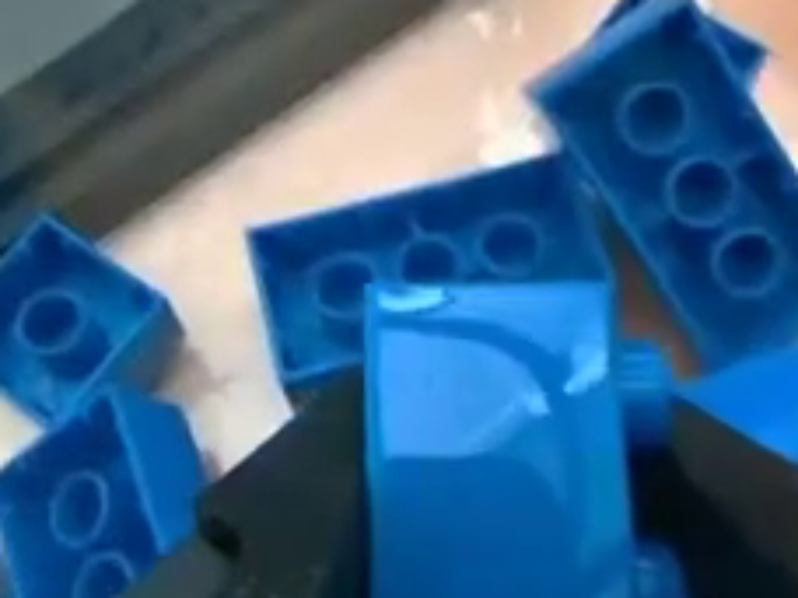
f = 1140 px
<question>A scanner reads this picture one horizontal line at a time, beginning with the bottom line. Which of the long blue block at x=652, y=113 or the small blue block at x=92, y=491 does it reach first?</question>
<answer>the small blue block</answer>
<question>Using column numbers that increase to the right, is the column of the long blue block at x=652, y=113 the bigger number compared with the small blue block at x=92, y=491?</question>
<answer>yes</answer>
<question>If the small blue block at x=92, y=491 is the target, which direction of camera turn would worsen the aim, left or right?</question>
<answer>right</answer>
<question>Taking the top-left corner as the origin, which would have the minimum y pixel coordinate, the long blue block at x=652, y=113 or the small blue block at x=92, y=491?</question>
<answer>the long blue block</answer>
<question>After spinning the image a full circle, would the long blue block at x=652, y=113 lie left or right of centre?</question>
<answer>right</answer>
